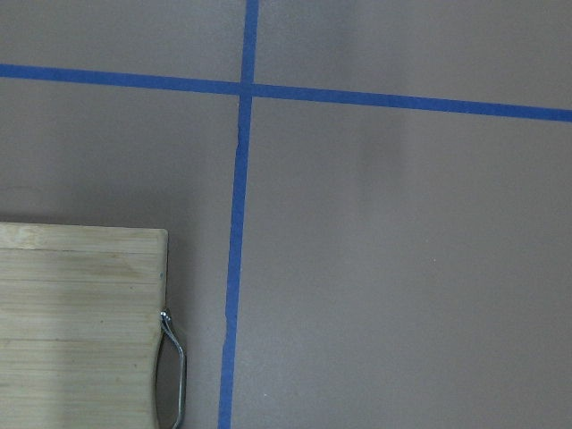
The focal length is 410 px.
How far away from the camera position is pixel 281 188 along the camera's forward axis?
34.0 cm

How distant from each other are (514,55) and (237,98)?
0.789ft

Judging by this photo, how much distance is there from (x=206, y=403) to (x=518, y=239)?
0.297 meters

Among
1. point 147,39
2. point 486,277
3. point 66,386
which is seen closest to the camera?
point 66,386

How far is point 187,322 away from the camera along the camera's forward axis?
0.335 m

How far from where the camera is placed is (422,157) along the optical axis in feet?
1.145

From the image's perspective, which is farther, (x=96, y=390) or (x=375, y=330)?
(x=375, y=330)

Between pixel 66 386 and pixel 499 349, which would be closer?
pixel 66 386

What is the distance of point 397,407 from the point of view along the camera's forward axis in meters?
0.348

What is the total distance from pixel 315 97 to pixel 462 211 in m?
0.158

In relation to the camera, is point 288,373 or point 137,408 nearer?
point 137,408

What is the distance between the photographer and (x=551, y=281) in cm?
35.8

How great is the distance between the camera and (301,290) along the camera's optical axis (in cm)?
34.2

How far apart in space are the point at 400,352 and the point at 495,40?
0.278 metres

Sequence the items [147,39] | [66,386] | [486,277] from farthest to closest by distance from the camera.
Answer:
[486,277] > [147,39] > [66,386]

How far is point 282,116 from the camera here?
1.115 ft

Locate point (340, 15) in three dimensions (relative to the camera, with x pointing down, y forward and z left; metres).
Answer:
(-0.164, 0.343, -0.045)

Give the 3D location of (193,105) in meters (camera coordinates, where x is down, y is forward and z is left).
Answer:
(-0.087, 0.334, 0.076)

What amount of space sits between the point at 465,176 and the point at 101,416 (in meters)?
0.348

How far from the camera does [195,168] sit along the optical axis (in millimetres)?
335

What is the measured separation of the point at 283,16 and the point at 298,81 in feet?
0.180

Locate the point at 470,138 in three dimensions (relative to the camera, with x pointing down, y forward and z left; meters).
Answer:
(-0.064, 0.352, -0.156)

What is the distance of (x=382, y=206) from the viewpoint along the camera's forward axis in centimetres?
34.7
